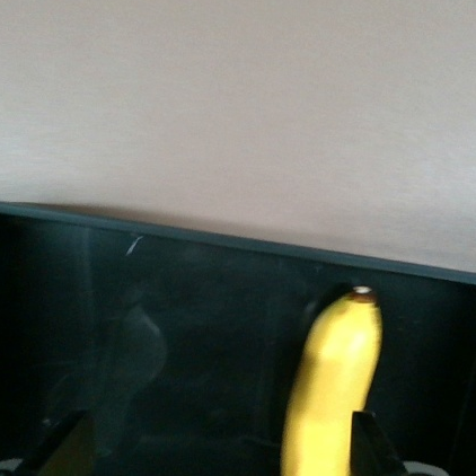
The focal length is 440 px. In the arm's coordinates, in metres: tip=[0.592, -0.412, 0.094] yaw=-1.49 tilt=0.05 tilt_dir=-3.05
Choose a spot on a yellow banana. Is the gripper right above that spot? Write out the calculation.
Yellow banana: pixel (331, 411)
Going straight down, the gripper lands at: (232, 350)
Error right in the image: about 0.052 m
Error up in the image: about -0.021 m
Image right, in the arm's axes = (cos(yaw), sin(yaw)) = (cos(-1.49), sin(-1.49)) = (0.081, -0.997)
Image up, in the arm's axes = (-sin(yaw), cos(yaw)) = (0.997, 0.081)
Move = error right * image right + error up * image up = 0.052 * (0.081, -0.997) + (-0.021) * (0.997, 0.081) = (-0.017, -0.054) m
New position = tip + move = (0.592, -0.412) + (-0.017, -0.054) = (0.575, -0.466) m
Distance to move = sqrt((-0.017)^2 + (-0.054)^2) = 0.057 m
Lined up (within 0.02 m)? 0.057 >= 0.02, so no
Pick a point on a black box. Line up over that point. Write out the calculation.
Black box: pixel (111, 333)
Going straight down, the gripper lands at: (232, 350)
Error right in the image: about -0.072 m
Error up in the image: about 0.012 m
Image right, in the arm's axes = (cos(yaw), sin(yaw)) = (cos(-1.49), sin(-1.49)) = (0.081, -0.997)
Image up, in the arm's axes = (-sin(yaw), cos(yaw)) = (0.997, 0.081)
Move = error right * image right + error up * image up = -0.072 * (0.081, -0.997) + 0.012 * (0.997, 0.081) = (0.006, 0.073) m
New position = tip + move = (0.592, -0.412) + (0.006, 0.073) = (0.598, -0.339) m
Distance to move = sqrt(0.006^2 + 0.073^2) = 0.073 m
Already lined up (within 0.02 m)? 0.073 >= 0.02, so no
